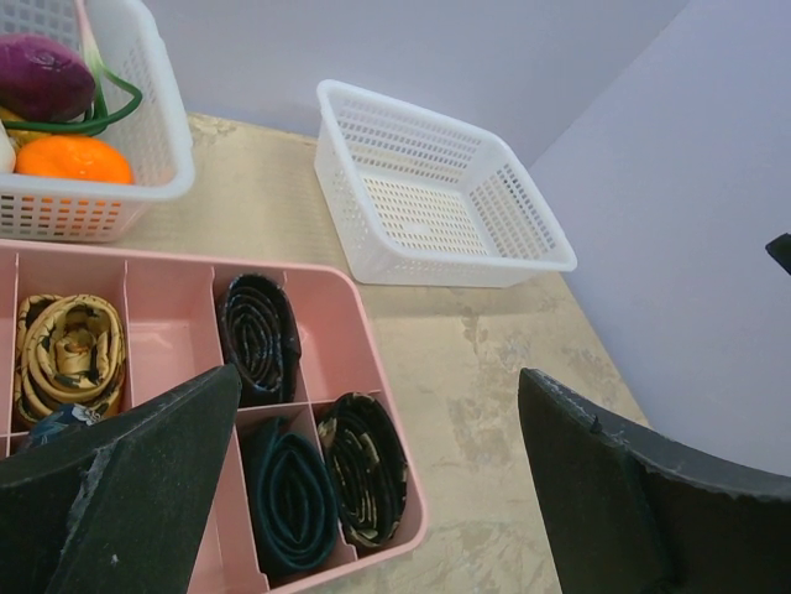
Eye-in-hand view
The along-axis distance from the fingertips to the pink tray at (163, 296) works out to 6.9in.
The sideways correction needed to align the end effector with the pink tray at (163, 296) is 7.1in left.
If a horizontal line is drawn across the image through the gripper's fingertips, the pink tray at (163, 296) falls above it.
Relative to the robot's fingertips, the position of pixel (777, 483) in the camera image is lower.
